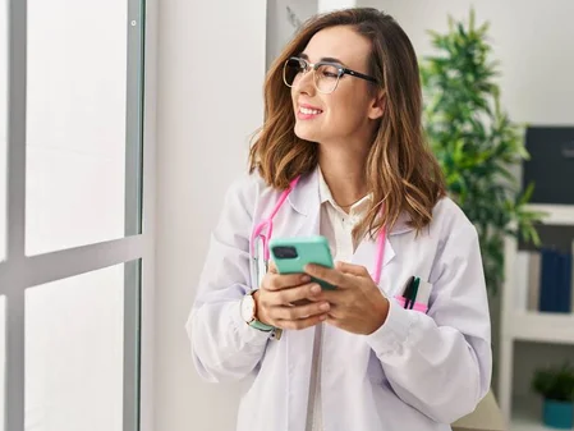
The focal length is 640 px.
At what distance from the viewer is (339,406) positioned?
1.12 m

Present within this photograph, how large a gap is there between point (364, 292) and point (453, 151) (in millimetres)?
2076

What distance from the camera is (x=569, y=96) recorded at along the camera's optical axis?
3.31m

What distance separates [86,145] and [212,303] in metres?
0.36

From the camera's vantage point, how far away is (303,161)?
4.18 feet

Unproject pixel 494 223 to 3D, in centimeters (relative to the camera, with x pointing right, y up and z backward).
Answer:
(94, -3, -292)

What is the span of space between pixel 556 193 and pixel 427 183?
82.6 inches

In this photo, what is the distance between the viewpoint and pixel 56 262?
933mm

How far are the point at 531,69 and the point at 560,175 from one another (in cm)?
64

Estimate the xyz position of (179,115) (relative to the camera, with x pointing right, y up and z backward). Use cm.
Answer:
(-23, 22, -138)

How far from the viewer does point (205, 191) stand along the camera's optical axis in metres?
1.38

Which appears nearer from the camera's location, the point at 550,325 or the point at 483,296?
the point at 483,296

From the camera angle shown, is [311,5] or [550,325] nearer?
[311,5]

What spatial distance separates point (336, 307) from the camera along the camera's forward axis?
0.97m

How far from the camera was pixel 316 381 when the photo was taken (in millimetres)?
1160

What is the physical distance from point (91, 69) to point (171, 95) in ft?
1.02

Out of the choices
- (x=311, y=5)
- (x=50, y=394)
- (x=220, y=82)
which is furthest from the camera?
(x=311, y=5)

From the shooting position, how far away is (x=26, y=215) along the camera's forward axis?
0.84m

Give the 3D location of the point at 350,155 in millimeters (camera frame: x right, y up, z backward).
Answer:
(124, 117, -1244)

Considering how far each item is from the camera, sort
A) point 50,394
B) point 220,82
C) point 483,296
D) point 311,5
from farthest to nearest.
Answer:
point 311,5 → point 220,82 → point 483,296 → point 50,394

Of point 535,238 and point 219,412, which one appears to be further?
point 535,238

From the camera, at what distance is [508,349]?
3.02 metres

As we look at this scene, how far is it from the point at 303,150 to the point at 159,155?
1.08ft
